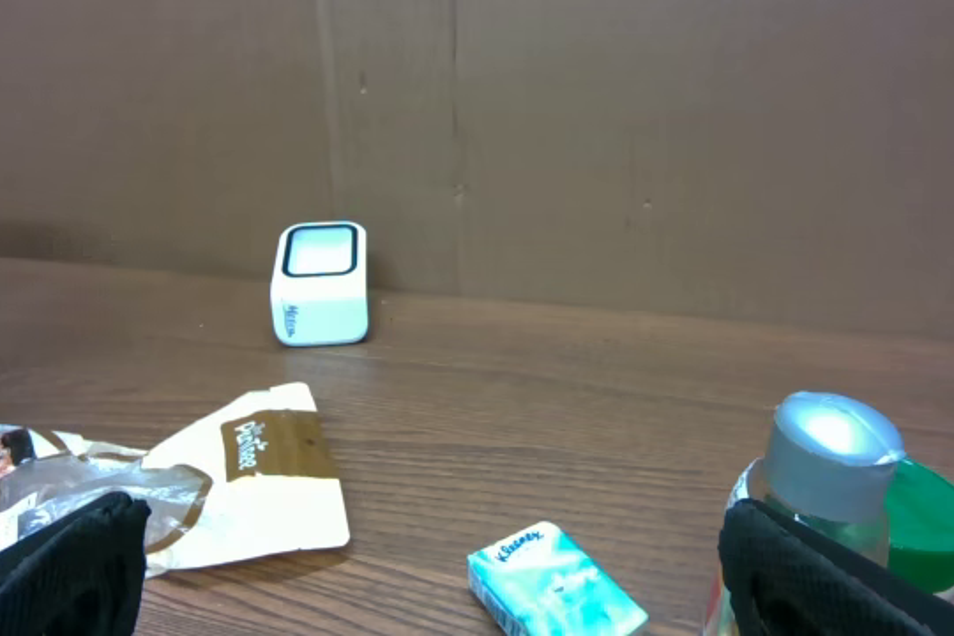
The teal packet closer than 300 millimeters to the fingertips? Yes.
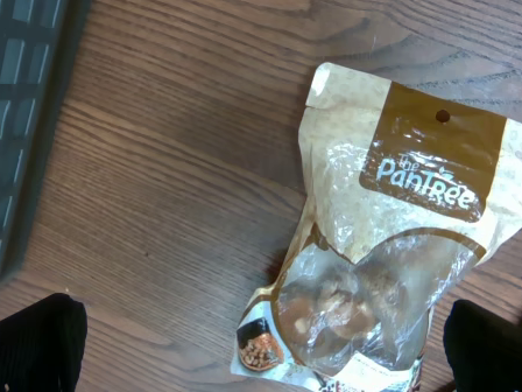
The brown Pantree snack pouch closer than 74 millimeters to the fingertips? No.
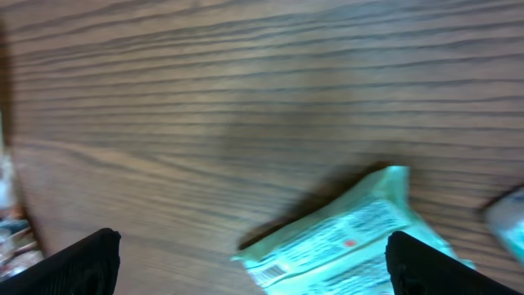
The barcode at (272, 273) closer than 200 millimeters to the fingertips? Yes.
